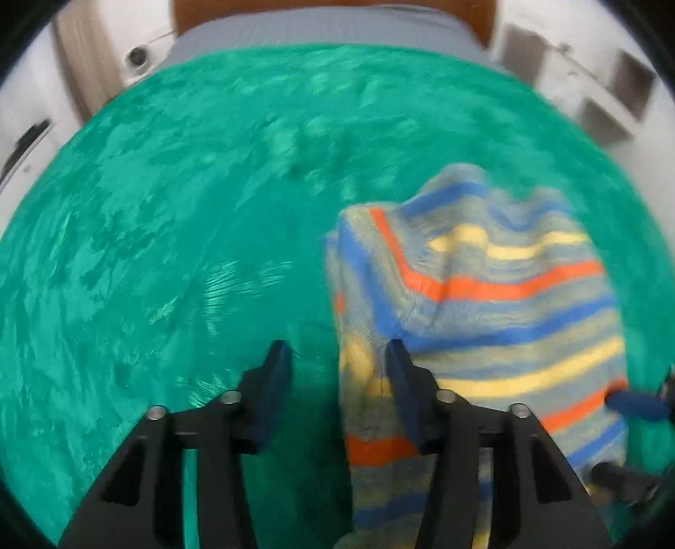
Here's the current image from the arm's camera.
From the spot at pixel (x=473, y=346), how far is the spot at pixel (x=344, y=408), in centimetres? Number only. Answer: 6.3
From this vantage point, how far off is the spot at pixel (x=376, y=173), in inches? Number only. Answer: 6.6
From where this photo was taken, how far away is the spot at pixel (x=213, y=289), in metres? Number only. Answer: 0.122
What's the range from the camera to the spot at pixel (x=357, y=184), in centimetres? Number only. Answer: 16.1
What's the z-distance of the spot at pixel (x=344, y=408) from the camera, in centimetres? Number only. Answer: 9.7
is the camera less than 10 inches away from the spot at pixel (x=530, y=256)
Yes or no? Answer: yes
